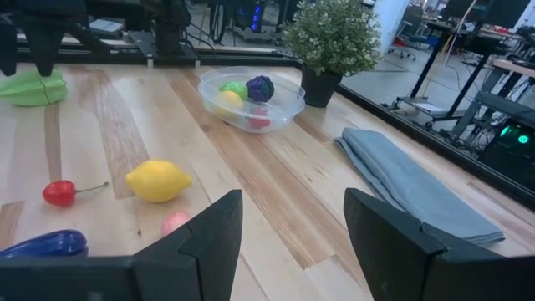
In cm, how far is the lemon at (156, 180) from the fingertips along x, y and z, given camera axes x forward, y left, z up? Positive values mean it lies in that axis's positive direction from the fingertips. (15.1, 11.8, -0.8)
